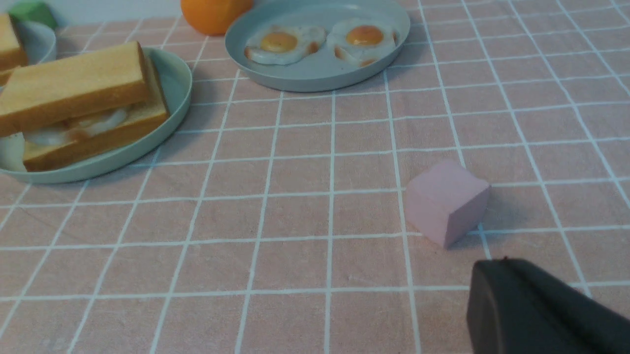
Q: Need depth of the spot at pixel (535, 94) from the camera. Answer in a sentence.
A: From the viewpoint of this photo, the spot at pixel (535, 94) is 38.1 cm away.
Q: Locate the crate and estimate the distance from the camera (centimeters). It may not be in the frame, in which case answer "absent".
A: absent
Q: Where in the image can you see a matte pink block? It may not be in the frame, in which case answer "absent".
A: (445, 199)
